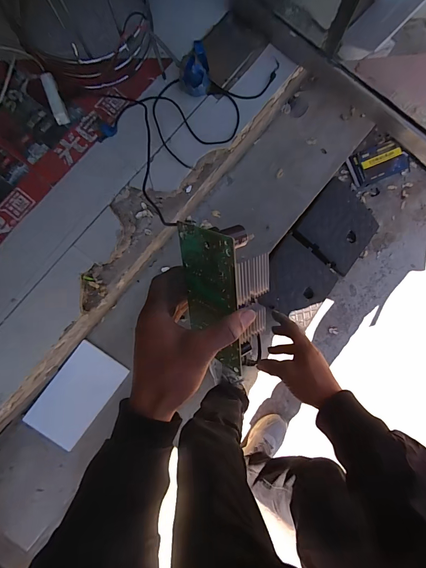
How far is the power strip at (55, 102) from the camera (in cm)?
81.3
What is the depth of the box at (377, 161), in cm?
119.1
